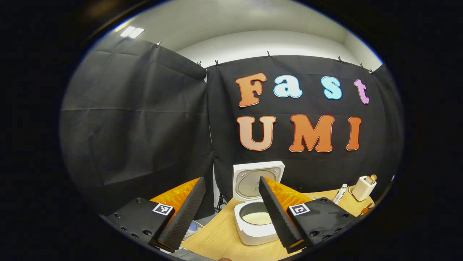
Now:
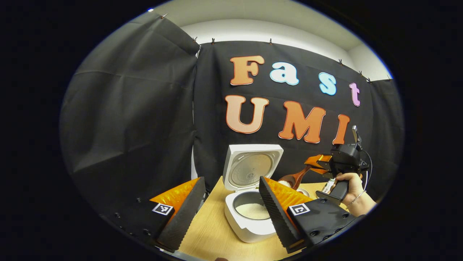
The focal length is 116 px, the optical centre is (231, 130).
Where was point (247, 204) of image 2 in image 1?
[256, 213]
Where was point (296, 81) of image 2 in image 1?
[300, 92]
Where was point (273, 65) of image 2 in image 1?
[275, 80]
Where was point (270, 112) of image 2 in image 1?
[279, 129]
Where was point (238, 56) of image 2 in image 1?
[242, 76]
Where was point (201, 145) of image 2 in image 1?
[220, 163]
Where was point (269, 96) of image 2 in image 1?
[276, 113]
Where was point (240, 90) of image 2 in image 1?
[249, 110]
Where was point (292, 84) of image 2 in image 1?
[296, 97]
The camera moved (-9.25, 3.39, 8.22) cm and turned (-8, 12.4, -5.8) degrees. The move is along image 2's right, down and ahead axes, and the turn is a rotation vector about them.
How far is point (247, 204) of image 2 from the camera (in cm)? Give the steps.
Same point in image 1: (256, 213)
Lens distortion: too large to triangulate
Depth ≈ 43.3 cm
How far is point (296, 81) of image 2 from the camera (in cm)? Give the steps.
Same point in image 1: (300, 92)
Lens distortion: too large to triangulate
Depth ≈ 69.0 cm
